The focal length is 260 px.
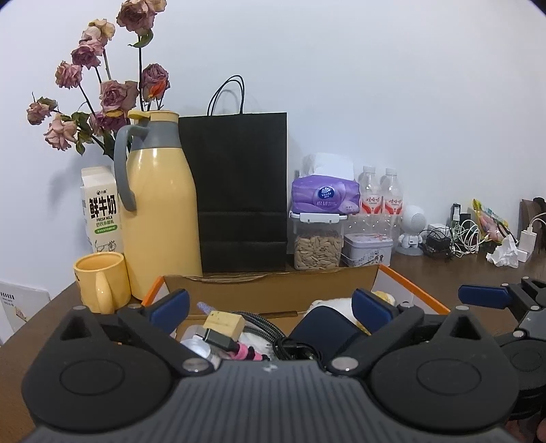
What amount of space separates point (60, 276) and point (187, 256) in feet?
1.963

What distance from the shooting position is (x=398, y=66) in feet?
1.823

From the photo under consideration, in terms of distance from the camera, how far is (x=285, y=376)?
0.055 metres

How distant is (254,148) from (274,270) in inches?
9.97

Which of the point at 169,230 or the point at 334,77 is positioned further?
the point at 334,77

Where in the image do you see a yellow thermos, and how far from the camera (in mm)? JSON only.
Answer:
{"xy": [156, 211], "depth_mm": 353}

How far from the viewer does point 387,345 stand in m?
0.067

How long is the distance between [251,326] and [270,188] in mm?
308

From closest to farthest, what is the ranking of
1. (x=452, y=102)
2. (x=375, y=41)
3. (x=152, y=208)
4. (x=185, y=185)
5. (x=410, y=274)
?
(x=152, y=208) < (x=185, y=185) < (x=410, y=274) < (x=375, y=41) < (x=452, y=102)

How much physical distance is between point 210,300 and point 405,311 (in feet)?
0.968

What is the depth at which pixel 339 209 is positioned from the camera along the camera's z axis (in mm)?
485

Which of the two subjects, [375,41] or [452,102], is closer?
[375,41]

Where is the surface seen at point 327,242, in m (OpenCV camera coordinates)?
(0.114, 0.031, 0.508)

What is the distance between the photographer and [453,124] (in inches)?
23.79

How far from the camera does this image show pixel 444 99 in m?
0.584

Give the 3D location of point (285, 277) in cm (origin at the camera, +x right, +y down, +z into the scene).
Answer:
(2.0, 6.9, 34.7)

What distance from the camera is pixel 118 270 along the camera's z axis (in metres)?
0.348

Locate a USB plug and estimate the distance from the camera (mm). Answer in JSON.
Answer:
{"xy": [218, 337], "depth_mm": 173}

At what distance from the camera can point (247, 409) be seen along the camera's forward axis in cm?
4.4
